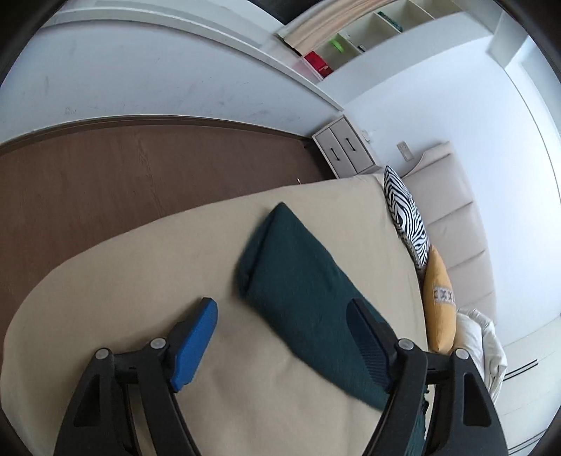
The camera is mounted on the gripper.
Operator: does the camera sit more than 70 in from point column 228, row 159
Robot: no
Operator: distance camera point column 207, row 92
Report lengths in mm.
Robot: Its depth is about 684 mm.
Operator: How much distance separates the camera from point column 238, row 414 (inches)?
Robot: Around 3.7 in.
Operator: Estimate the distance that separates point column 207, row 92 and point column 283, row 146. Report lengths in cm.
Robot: About 75.8 cm.
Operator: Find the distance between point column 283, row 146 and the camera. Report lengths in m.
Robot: 1.370 m or so.
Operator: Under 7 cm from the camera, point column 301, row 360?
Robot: no
